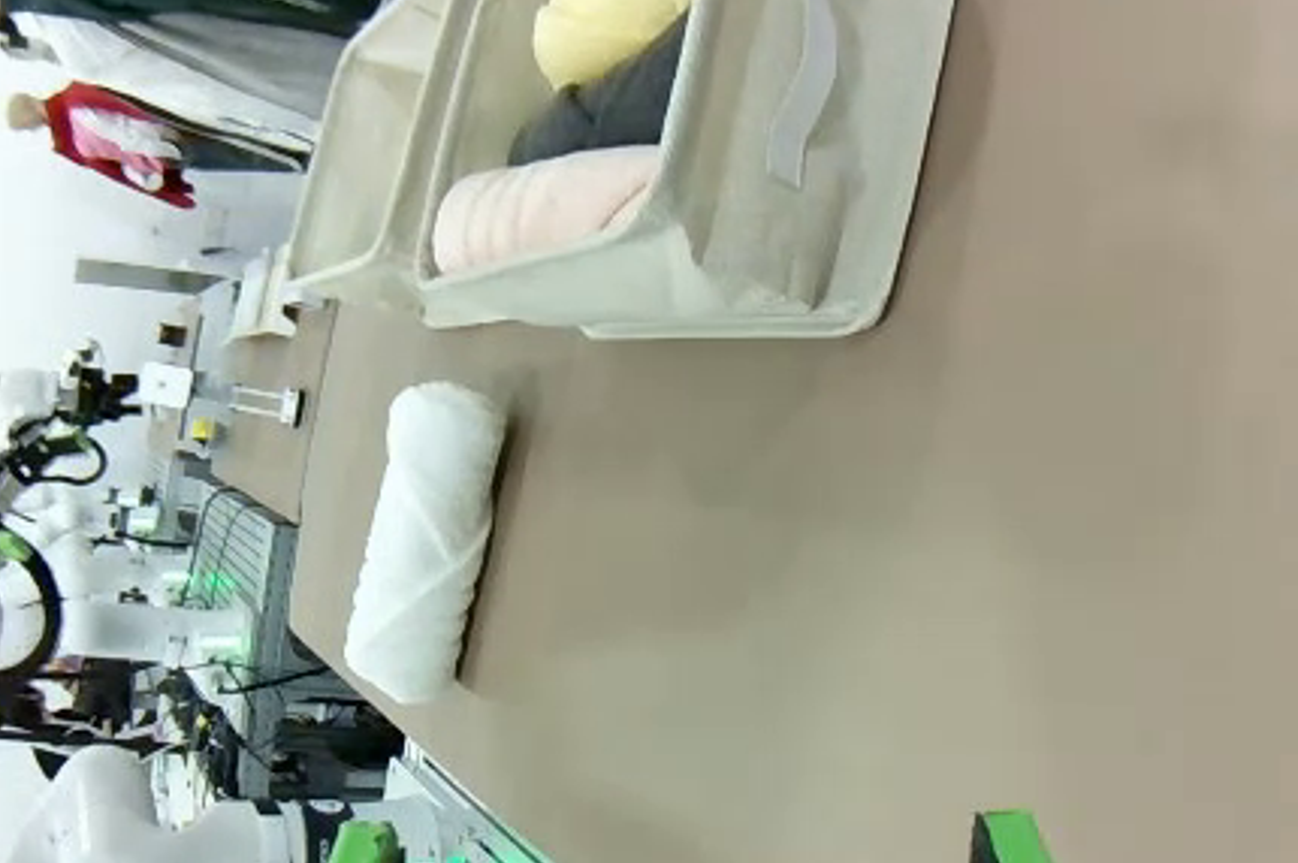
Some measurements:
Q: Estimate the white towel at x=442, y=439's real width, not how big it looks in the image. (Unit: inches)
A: The white towel at x=442, y=439: about 3.1 inches.
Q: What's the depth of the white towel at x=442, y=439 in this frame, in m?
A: That's 0.697 metres.
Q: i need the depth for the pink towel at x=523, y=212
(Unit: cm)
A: 50.7 centimetres.
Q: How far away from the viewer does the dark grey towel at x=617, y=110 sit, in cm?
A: Close to 50.8 centimetres.
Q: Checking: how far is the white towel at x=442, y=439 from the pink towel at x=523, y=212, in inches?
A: It's about 8.8 inches.
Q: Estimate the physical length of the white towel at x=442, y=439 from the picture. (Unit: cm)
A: Roughly 21.8 centimetres at its longest.
